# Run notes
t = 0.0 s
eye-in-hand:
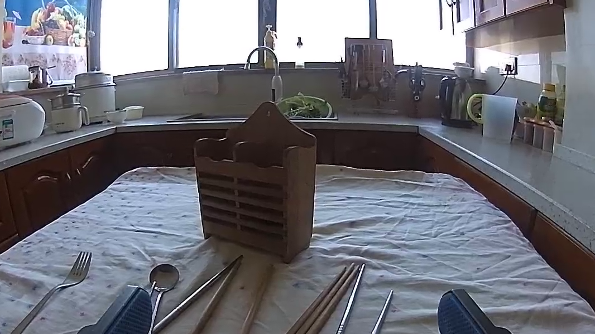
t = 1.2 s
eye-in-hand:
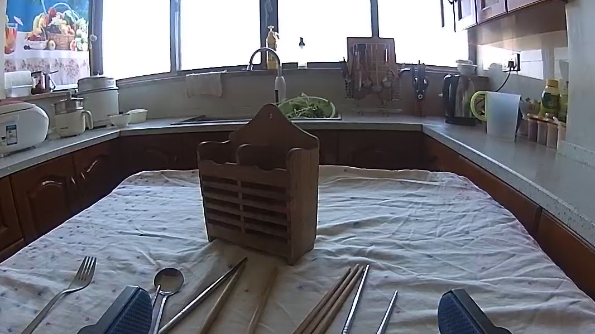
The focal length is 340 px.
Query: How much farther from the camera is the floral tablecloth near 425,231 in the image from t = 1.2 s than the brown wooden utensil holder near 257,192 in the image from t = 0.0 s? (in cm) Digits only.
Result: 7.6
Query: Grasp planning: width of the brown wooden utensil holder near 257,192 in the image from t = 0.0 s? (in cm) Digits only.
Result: 15.8
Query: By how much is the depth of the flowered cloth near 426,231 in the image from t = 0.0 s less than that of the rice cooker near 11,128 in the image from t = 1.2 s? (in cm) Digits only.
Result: 53.5
